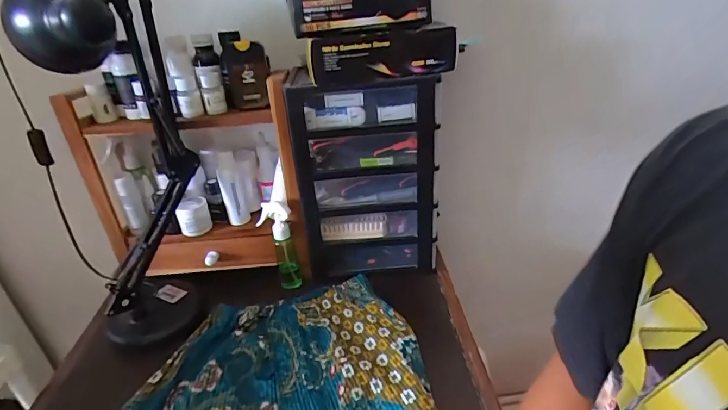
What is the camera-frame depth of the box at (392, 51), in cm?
55.2
